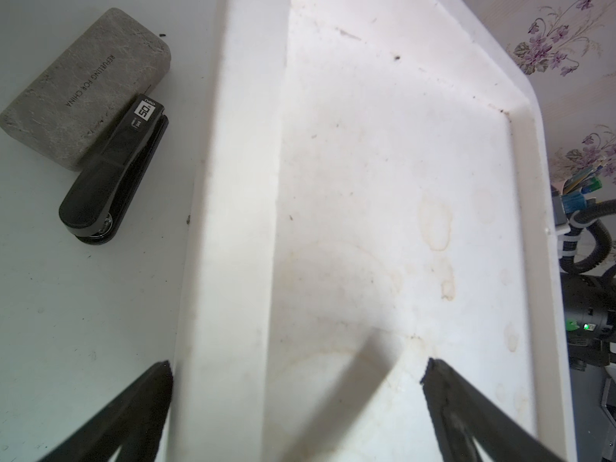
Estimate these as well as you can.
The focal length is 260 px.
The off-center distance of the black stapler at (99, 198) from the gripper centerline is 0.175 metres left.
The off-center distance of the grey block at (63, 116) from the gripper centerline is 0.222 metres left.
Judging by the wrist camera, the tool tip reaches alignment with the grey block by moving up.
In the wrist view, the vertical jog that puts the tool tip in line with the black stapler is 0.008 metres up.
The fingertips would draw even with the black stapler after a forward move of 0.149 metres.
